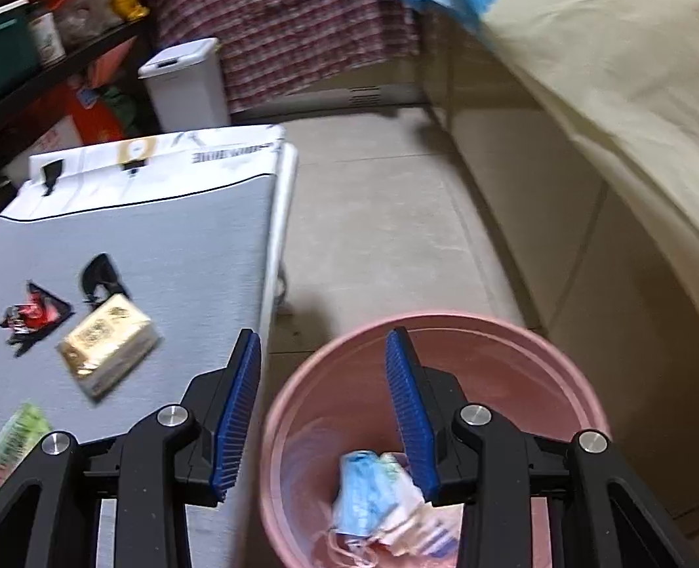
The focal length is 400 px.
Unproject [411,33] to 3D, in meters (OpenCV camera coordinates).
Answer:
(0.190, -0.709, 0.982)

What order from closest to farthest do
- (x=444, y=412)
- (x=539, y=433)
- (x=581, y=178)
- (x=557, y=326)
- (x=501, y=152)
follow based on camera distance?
(x=444, y=412)
(x=539, y=433)
(x=581, y=178)
(x=557, y=326)
(x=501, y=152)

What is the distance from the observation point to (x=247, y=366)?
10.4 cm

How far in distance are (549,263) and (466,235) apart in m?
0.336

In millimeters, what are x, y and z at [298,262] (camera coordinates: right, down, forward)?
(-102, -42, 803)

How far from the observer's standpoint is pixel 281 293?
670 millimetres

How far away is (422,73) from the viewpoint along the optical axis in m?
1.071

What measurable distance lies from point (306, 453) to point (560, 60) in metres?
0.401

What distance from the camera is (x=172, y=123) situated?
99.3 cm

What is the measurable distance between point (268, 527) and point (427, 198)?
810 millimetres

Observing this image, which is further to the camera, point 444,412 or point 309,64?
point 309,64

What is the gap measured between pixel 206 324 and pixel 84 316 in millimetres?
134

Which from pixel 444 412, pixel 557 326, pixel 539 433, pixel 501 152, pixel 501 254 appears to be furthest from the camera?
pixel 501 254

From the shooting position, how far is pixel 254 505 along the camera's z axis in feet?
0.767

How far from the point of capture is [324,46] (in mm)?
1058

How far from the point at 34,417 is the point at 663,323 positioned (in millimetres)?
484

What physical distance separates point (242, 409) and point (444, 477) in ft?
0.164

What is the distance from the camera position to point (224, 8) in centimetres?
93.9

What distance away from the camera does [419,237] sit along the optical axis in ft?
2.699

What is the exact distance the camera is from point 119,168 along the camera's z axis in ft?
1.542

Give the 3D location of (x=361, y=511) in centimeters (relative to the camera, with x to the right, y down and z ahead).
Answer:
(1.6, 22.8, 35.8)

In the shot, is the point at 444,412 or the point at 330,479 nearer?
the point at 444,412

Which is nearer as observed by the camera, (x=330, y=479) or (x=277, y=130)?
(x=330, y=479)
